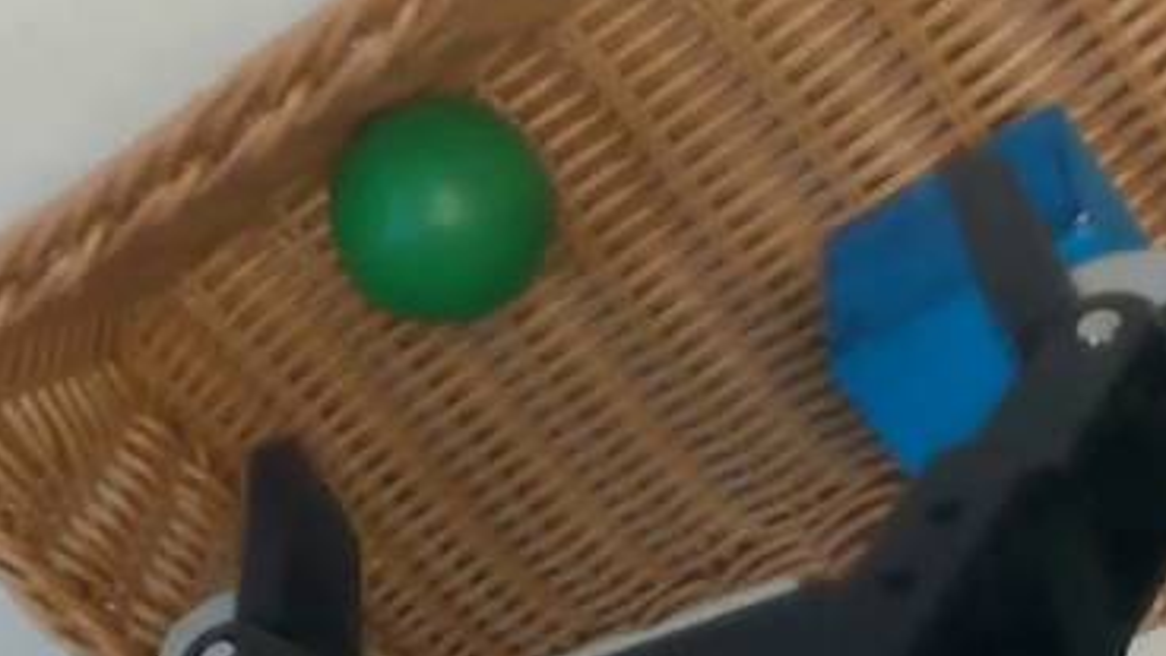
The green ball measures 4.3 cm across.
The distance separating the wicker basket at column 743, row 23 and the green ball at column 438, row 191 is roughly 6.7 cm.
